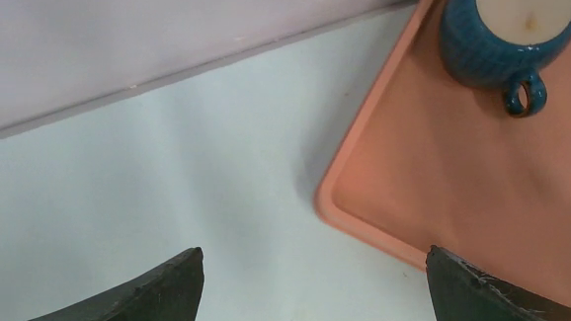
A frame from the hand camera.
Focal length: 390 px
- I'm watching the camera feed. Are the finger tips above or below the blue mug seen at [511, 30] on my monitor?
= below
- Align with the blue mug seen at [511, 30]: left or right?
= right
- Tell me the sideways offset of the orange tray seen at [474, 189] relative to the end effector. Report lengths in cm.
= 12.1 to the right
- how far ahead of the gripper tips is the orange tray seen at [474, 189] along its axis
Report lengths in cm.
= 11.2
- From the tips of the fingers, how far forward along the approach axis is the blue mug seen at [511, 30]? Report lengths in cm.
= 14.8
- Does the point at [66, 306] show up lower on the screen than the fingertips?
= yes
